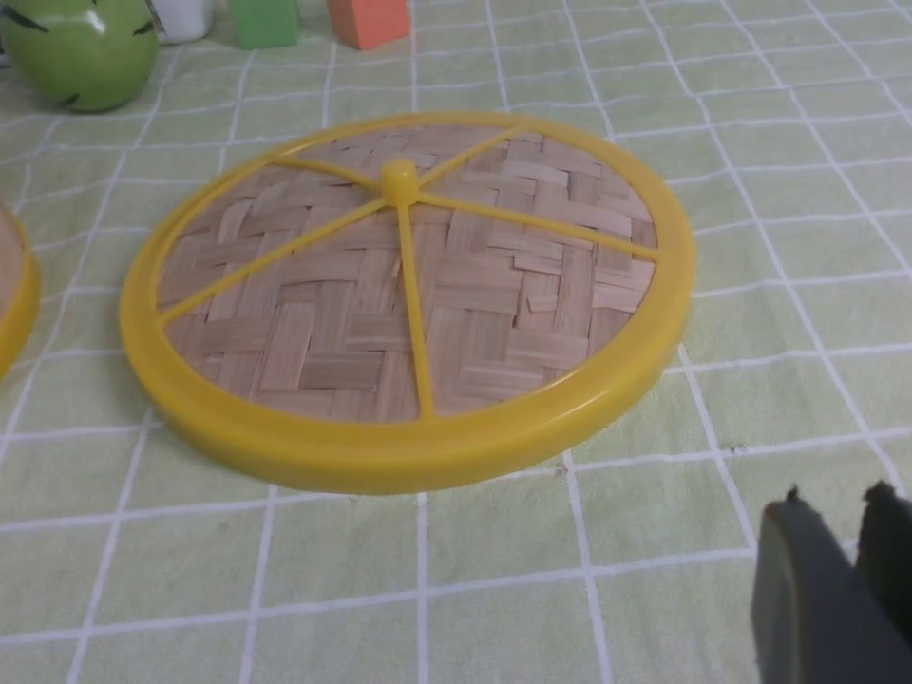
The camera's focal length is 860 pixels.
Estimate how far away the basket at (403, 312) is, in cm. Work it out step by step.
True size ≈ 21.1 cm
Opposite edges: (125, 346), (693, 262)
Size in the image = √((693 − 125)² + (346 − 262)²) = 574 px
Depth = focal length × true size / size in the image = 860 × 21.1 / 574 = 31.6 cm
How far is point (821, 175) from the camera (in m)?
0.386
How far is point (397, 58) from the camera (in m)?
0.504
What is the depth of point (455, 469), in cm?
27.3
